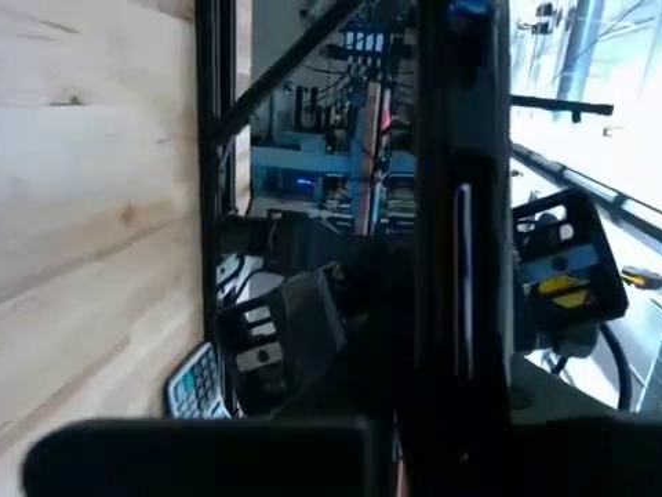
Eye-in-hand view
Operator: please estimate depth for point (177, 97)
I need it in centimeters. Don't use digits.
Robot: forty-nine centimetres
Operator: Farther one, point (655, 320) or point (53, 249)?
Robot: point (655, 320)
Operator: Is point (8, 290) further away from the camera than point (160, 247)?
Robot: no
